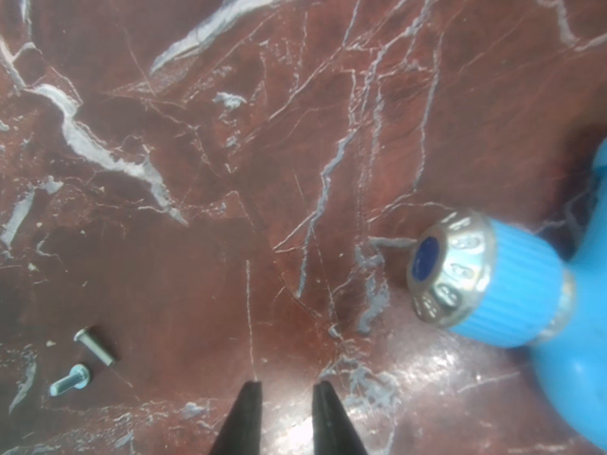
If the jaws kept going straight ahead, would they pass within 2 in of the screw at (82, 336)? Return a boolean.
false
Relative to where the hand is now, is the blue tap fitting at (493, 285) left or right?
Right, as far as I can tell.
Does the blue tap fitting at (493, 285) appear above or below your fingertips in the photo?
The blue tap fitting at (493, 285) appears above the fingertips in the photo.
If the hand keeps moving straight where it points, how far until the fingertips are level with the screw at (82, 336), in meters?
It's 0.040 m.
